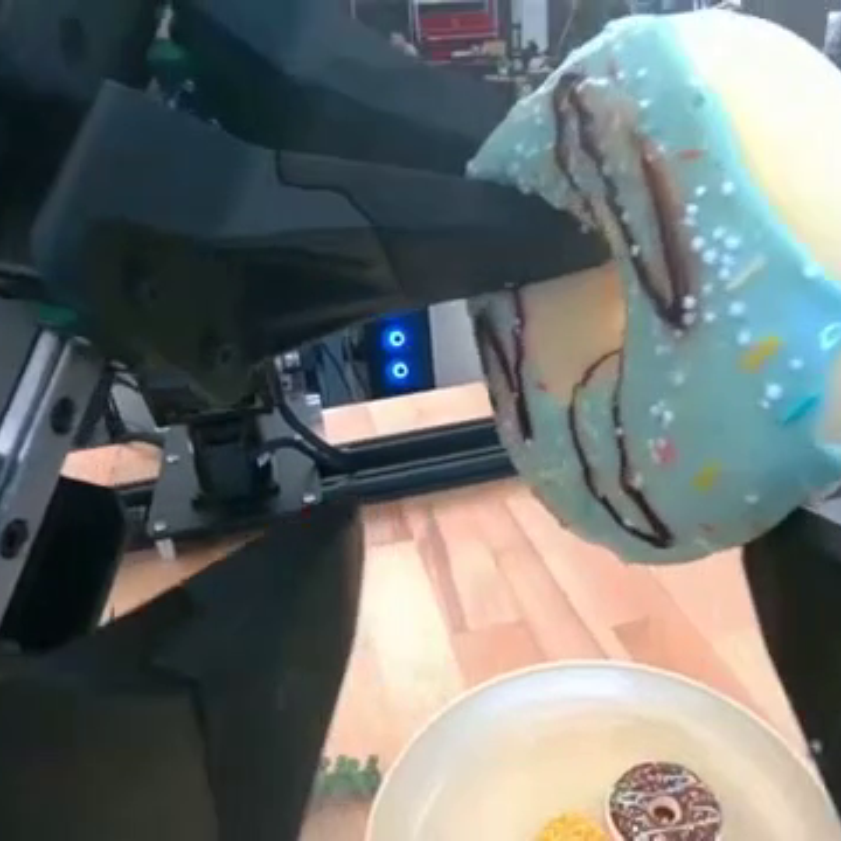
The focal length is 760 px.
The distance separating the plate @ (512, 748) from the fingertips is 12 inches.
The distance separating the mini brown-iced donut @ (659, 802) from the fingertips is 11 inches.
